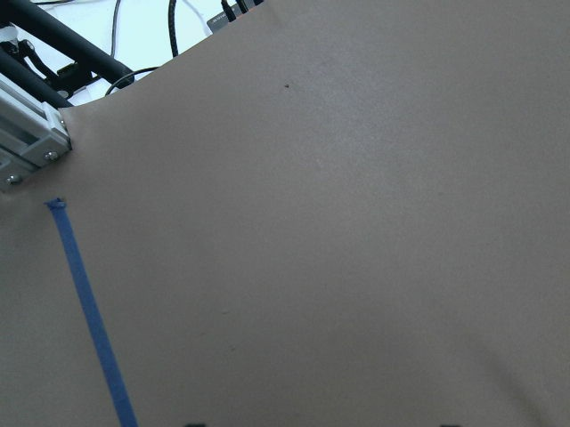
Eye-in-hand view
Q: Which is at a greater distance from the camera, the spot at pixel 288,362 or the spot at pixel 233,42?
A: The spot at pixel 233,42
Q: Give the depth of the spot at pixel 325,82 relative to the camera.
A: 28.4 cm
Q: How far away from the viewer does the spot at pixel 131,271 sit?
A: 26.8 cm
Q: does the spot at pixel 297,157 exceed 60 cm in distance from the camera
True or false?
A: False
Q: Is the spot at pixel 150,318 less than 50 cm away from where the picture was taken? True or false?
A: True
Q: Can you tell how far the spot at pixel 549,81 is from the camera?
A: 25.1 cm
